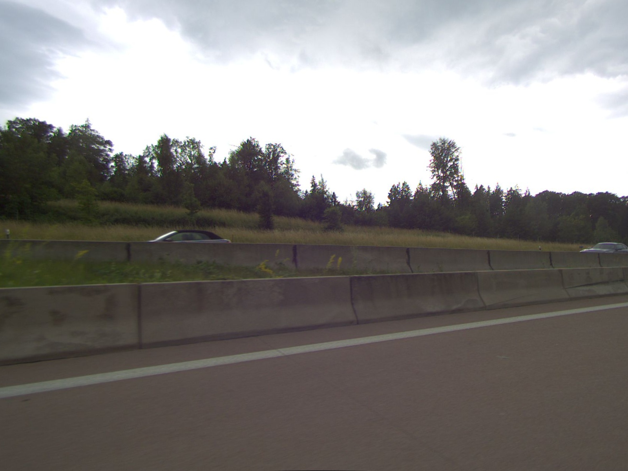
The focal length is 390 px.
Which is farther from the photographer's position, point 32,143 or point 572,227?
point 572,227

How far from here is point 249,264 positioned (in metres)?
8.26

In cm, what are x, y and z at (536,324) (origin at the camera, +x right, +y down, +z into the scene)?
(392, 151, 672)

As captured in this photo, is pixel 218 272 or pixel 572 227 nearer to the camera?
pixel 218 272

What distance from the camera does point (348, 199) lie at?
66.6m

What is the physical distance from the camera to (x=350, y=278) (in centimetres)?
705

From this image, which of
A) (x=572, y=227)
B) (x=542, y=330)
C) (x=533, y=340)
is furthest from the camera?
(x=572, y=227)

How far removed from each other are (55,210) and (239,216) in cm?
1732

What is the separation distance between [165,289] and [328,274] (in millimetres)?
3733

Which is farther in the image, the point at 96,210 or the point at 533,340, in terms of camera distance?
the point at 96,210

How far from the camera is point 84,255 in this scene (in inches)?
273

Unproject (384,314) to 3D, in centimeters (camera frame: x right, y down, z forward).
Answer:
(130, 141, 713)

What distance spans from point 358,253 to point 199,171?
1861 inches

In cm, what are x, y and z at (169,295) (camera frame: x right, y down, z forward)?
(-204, 81, 548)

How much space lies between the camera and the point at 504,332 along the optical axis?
6.20m

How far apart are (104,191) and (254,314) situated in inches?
2056

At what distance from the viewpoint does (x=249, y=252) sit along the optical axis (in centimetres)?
847

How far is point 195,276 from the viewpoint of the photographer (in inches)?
263

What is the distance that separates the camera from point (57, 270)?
5.93m

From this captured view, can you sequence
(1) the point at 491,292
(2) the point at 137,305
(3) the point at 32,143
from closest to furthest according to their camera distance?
(2) the point at 137,305
(1) the point at 491,292
(3) the point at 32,143

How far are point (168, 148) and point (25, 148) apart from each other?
21615 mm

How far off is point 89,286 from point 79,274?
3.50 feet

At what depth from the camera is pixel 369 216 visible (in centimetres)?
6319
